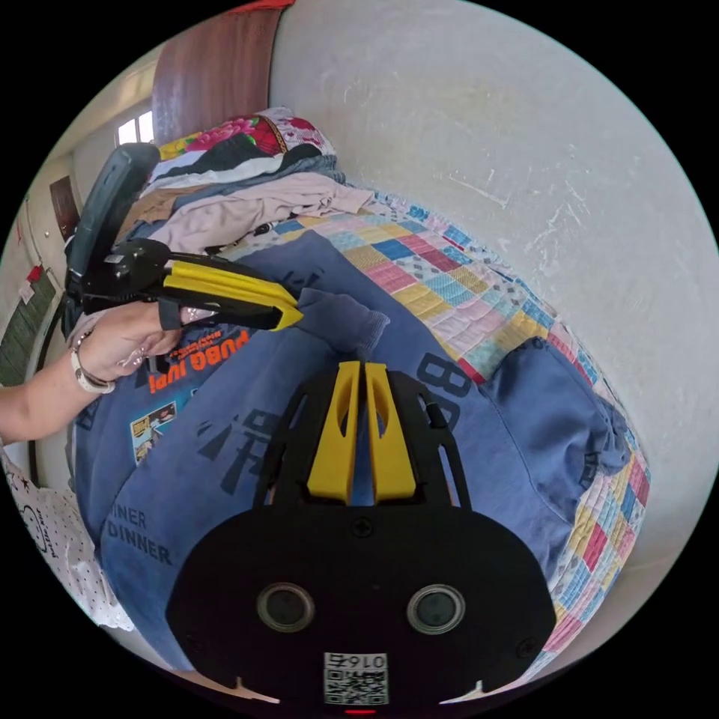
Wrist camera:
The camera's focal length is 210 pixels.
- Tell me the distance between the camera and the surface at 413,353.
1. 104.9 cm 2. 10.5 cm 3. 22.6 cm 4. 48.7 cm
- 3
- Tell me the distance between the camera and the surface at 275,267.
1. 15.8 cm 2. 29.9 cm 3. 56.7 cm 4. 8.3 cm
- 2
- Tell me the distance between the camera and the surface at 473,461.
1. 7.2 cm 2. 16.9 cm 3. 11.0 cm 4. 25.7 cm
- 2
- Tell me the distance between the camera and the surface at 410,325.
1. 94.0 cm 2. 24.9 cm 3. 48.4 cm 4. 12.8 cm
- 2
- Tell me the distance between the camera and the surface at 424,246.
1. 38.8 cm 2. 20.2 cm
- 1
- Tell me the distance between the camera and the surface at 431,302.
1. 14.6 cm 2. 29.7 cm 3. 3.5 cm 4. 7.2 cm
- 2
